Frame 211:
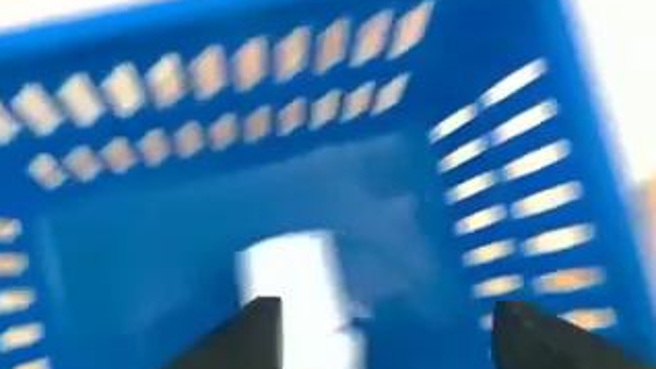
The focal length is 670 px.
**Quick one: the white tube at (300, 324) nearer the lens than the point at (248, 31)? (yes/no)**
no

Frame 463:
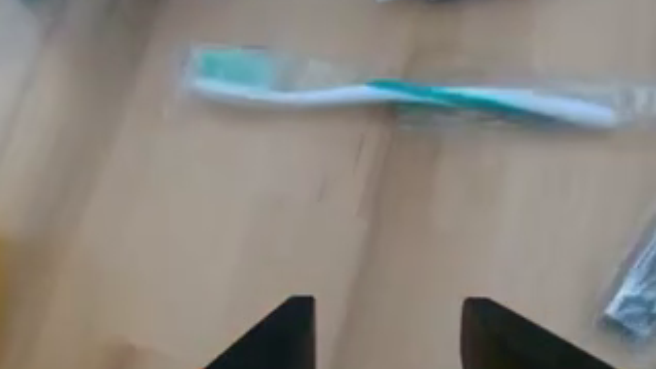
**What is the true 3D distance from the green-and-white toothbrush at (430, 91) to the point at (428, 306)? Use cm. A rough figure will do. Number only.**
8

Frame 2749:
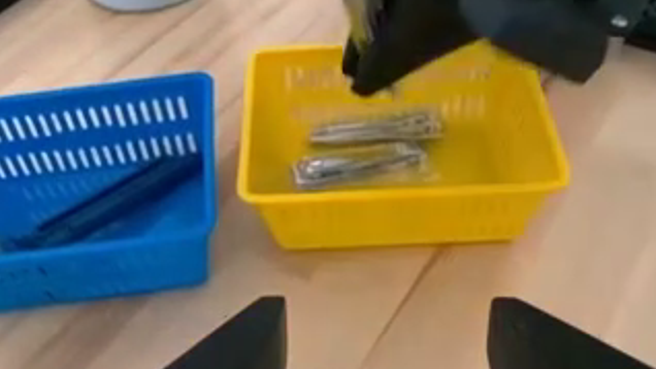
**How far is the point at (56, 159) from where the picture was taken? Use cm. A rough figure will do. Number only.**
39

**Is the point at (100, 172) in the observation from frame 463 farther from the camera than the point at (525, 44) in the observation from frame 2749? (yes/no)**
yes

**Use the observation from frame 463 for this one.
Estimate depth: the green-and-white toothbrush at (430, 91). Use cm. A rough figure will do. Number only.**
25

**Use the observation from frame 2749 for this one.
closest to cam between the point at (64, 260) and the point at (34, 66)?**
point at (64, 260)

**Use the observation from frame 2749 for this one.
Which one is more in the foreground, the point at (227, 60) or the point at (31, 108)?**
point at (31, 108)

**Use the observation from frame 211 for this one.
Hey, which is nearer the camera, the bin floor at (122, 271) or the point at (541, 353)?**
point at (541, 353)

